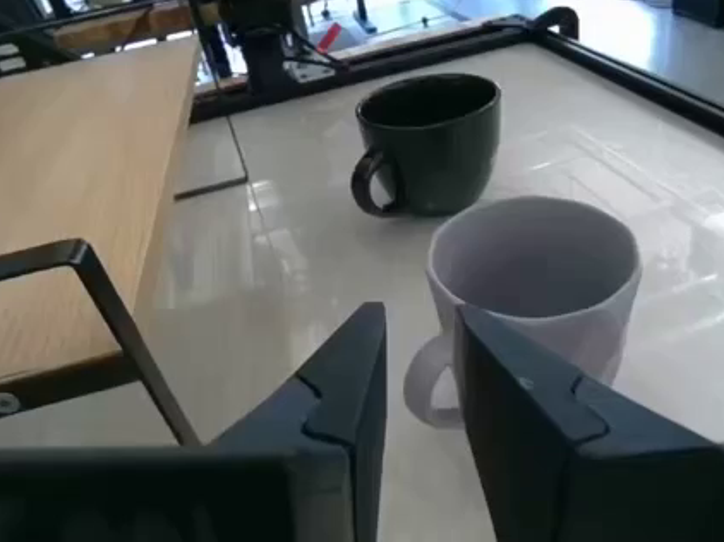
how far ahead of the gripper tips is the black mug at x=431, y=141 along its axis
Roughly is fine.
roughly 29 cm
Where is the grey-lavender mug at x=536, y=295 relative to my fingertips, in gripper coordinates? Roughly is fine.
right: 7 cm, then down: 8 cm, then forward: 17 cm
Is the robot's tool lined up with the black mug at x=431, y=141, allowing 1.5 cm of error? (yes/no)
no
